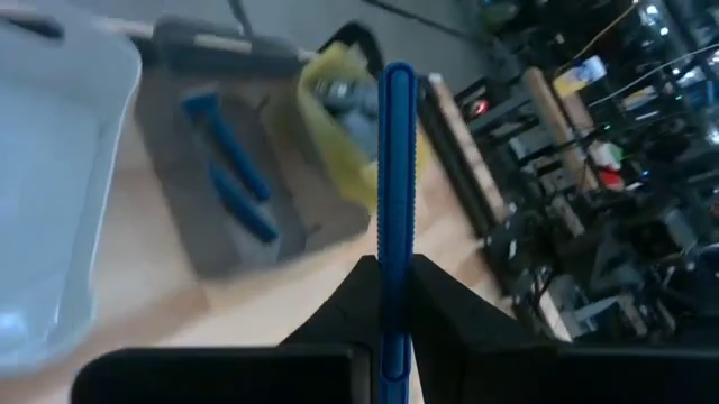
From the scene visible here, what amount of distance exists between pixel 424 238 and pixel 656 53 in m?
3.892

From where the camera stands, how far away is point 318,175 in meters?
0.368

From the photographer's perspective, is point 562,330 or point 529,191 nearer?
point 562,330

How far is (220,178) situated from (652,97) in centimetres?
349.3

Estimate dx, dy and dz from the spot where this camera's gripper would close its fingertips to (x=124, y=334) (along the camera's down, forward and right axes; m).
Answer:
(0.067, 0.132, -0.169)

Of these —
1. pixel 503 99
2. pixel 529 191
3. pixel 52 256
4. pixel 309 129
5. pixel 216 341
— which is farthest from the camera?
pixel 529 191

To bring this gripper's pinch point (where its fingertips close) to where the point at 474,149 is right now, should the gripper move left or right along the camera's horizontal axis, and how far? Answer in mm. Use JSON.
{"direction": "right", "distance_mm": 232}

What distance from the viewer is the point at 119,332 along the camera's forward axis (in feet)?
0.787

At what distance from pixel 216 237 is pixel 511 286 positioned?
1.605 feet

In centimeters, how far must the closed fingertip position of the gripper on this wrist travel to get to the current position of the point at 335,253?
29.3

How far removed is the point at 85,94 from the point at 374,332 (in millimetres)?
297

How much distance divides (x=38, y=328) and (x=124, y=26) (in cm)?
25.0

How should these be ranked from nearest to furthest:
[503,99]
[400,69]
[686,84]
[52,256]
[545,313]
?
[400,69], [52,256], [545,313], [503,99], [686,84]

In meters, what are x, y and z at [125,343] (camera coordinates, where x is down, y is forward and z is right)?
(0.092, 0.239, -0.157)

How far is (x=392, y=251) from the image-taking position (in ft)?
0.313

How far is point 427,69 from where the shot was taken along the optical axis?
9.796ft

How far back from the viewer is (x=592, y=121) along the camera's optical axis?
6.048ft

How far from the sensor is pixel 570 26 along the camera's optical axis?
137.56 inches

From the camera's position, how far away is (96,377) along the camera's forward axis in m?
0.035

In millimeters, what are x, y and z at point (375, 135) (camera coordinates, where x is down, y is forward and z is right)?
(-78, 403, 15)

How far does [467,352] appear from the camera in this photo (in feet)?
0.199

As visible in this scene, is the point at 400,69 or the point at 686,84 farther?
the point at 686,84

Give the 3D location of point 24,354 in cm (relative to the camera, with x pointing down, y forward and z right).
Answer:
(8.4, 20.4, -19.1)

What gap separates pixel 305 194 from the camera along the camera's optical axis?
0.386 m

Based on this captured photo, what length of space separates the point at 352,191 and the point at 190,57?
19.6 cm

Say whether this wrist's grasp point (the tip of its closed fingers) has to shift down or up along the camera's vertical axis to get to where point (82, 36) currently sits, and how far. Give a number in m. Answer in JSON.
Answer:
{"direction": "up", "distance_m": 0.126}

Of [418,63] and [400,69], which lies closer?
[400,69]
